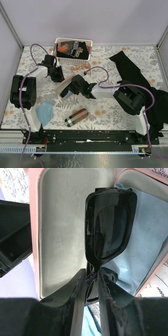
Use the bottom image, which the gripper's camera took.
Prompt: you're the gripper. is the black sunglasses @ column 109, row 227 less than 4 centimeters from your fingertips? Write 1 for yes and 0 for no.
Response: 0

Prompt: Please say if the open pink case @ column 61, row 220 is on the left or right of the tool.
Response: Left

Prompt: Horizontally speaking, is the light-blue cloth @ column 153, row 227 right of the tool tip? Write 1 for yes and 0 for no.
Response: 1

